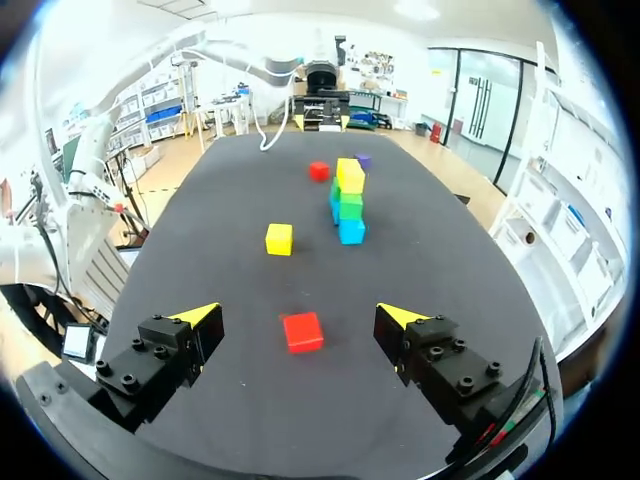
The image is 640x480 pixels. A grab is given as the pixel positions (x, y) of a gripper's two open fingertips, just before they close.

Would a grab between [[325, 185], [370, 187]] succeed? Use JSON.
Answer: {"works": true}

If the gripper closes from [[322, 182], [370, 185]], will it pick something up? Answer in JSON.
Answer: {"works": true}

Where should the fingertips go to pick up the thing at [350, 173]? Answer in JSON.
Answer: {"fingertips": [[332, 191], [367, 189]]}

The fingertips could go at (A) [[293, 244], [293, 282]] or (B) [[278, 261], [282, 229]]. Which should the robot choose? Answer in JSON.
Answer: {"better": "B", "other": "finger_hits_object"}

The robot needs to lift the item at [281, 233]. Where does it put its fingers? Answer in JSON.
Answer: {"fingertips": [[261, 243], [299, 244]]}

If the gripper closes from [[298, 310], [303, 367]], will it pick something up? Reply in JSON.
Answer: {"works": true}

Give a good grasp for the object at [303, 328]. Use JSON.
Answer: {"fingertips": [[276, 341], [328, 331]]}

